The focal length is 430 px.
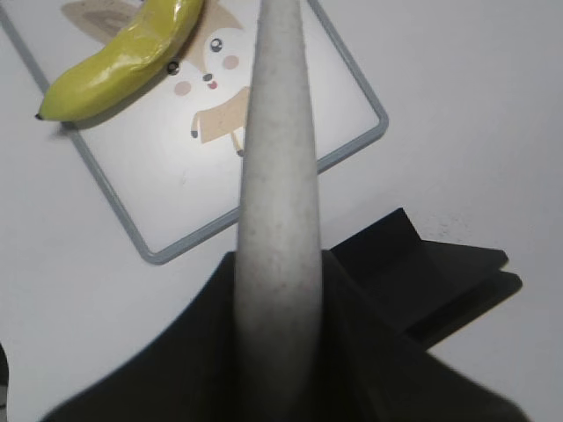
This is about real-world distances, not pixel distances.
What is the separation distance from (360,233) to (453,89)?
0.463ft

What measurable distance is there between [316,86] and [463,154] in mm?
131

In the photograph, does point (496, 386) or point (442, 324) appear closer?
point (442, 324)

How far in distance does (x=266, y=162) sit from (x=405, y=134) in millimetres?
284

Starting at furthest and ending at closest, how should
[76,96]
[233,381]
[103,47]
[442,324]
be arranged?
[103,47]
[76,96]
[442,324]
[233,381]

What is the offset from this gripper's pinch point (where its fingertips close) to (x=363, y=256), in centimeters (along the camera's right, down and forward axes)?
(6.5, 2.3, 22.0)

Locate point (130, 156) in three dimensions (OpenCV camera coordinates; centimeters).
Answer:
(-11.8, -3.0, 33.4)

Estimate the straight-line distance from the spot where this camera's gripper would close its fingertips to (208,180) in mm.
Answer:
225

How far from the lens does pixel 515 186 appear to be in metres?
0.353

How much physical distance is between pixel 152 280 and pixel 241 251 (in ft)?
0.871

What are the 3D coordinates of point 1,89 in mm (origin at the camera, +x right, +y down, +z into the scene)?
(-217, -81, 334)

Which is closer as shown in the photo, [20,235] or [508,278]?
[508,278]

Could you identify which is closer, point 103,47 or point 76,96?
point 76,96

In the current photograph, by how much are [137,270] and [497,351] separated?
0.949ft

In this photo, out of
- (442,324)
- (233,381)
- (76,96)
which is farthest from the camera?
(76,96)

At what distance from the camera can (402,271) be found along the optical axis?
0.298m

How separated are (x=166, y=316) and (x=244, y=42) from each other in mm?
222

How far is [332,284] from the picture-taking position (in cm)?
9.6

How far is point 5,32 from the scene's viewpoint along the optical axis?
1.103 ft

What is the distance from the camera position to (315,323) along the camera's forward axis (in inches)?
3.43

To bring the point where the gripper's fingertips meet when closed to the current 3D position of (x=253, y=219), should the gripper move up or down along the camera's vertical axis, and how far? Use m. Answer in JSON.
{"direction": "up", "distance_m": 0.020}

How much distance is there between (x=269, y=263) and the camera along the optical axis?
0.086 meters

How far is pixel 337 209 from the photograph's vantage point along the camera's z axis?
1.131ft

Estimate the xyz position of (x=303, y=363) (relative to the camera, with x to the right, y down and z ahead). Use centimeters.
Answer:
(0.4, 3.3, 8.4)

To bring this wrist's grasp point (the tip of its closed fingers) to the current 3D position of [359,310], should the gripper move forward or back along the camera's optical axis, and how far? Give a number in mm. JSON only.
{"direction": "back", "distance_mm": 35}

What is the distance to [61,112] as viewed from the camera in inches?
11.90

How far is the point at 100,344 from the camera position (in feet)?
1.076
